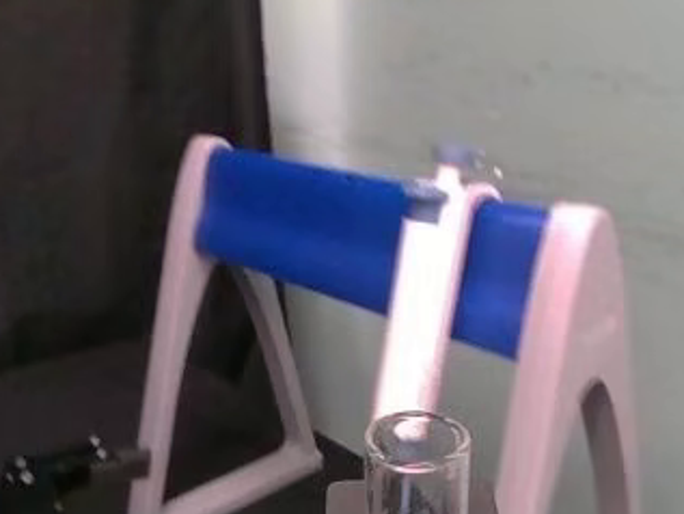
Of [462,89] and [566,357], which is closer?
[566,357]

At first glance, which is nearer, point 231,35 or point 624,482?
point 624,482

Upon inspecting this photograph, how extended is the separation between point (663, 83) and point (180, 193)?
0.44m

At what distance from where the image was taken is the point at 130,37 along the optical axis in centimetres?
85.9

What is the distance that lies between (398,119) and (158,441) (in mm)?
532

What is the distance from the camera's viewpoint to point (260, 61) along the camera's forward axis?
0.97 metres

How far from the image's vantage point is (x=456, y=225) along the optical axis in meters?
0.39

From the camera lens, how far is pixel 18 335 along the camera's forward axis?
0.86m

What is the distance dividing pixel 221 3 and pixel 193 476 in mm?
509

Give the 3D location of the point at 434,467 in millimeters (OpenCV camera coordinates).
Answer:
(15, 34, 137)

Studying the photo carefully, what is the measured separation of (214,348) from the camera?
3.345 feet

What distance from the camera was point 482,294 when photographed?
1.307 ft

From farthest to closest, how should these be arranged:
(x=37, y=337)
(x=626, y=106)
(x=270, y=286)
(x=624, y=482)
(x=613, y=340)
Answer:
(x=37, y=337) > (x=626, y=106) > (x=270, y=286) > (x=624, y=482) > (x=613, y=340)

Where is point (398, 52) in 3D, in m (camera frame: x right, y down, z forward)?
(0.064, -0.233, 0.964)

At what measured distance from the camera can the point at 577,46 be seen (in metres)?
0.80

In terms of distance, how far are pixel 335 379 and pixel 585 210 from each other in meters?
0.89

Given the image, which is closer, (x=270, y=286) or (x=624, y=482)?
(x=624, y=482)

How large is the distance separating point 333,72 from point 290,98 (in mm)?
96

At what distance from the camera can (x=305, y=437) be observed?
2.246 feet

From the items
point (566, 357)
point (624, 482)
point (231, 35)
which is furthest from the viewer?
point (231, 35)

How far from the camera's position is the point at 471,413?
101.4cm

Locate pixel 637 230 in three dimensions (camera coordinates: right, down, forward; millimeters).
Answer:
(278, -26, 797)

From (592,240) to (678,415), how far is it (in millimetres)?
527
